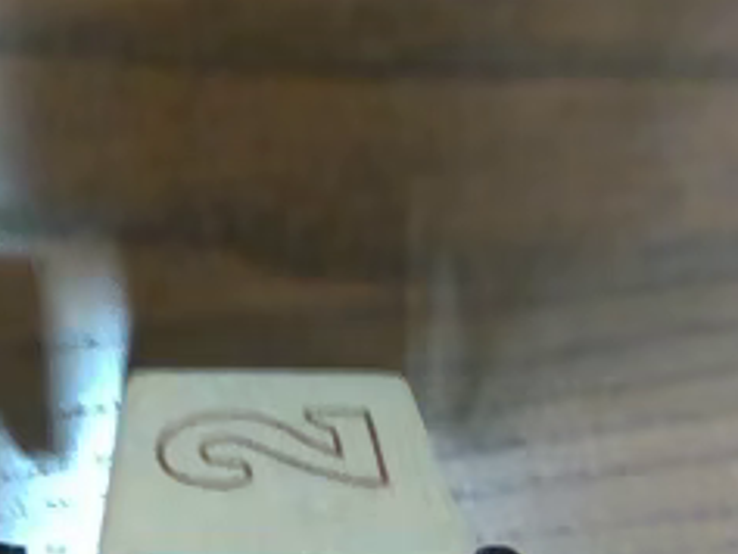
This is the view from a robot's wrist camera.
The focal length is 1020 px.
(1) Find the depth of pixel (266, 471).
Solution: 86 mm
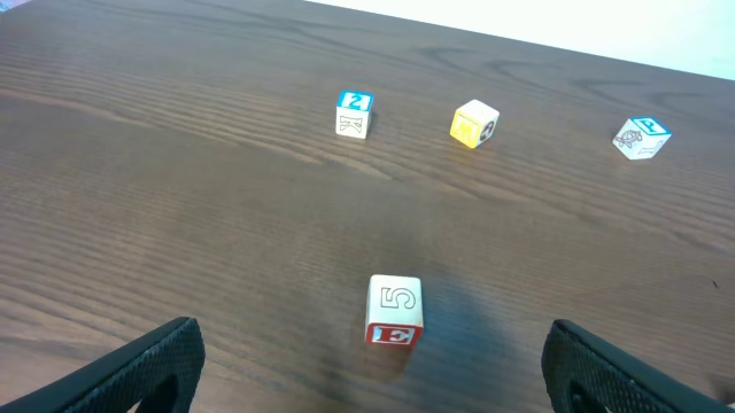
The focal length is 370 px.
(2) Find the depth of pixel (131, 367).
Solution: 69 mm
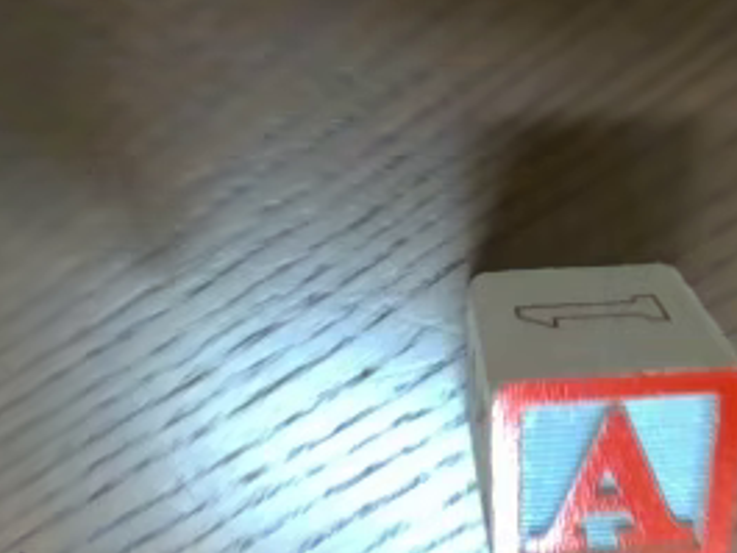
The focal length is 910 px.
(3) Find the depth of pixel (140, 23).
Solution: 113 mm
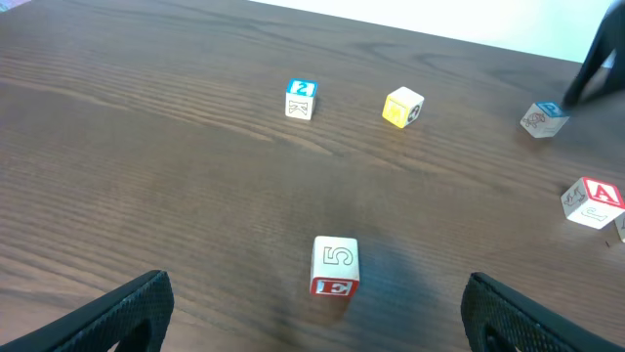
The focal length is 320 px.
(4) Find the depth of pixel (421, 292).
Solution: 230 mm
